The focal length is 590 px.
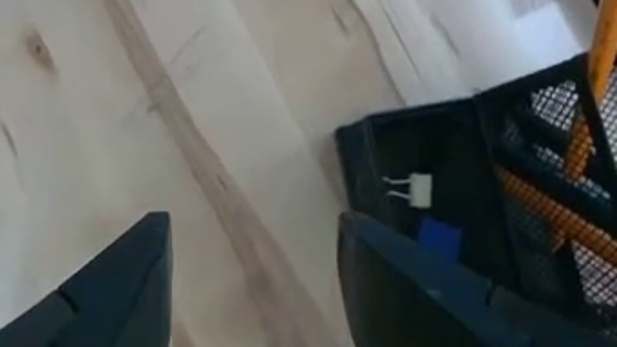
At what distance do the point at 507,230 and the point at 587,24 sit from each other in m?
0.134

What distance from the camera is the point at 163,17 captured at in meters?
0.266

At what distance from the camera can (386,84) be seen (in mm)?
299

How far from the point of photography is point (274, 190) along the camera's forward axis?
10.79 inches

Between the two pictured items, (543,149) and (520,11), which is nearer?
(543,149)

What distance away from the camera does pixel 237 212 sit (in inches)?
10.52

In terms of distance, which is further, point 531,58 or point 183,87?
point 531,58

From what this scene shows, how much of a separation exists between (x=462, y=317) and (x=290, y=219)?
20.5 cm

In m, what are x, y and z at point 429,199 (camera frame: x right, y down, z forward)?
(0.055, 0.012, 0.288)

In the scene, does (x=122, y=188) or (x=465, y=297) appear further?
(x=122, y=188)

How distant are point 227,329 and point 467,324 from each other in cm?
20.3

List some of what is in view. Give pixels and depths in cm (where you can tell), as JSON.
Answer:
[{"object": "small white clip", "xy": [411, 190], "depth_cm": 28.6}, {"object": "black mesh organizer", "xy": [541, 239]}]

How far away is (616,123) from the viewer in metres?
0.340

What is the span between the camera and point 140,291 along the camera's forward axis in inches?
2.85

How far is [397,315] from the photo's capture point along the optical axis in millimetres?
86

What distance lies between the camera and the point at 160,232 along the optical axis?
0.310 feet

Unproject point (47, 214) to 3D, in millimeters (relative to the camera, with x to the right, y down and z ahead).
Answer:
(-111, 18, 240)
